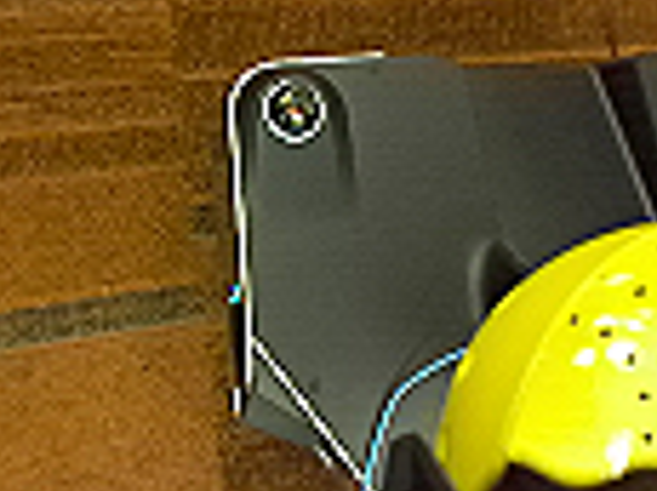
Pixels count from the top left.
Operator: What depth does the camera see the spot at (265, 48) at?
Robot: 75.7 cm
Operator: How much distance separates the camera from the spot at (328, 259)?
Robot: 44.8 cm
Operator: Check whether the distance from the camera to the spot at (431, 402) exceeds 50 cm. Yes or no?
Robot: no
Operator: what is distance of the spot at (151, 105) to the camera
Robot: 72.4 cm
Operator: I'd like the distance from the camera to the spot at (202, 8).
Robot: 75.0 cm
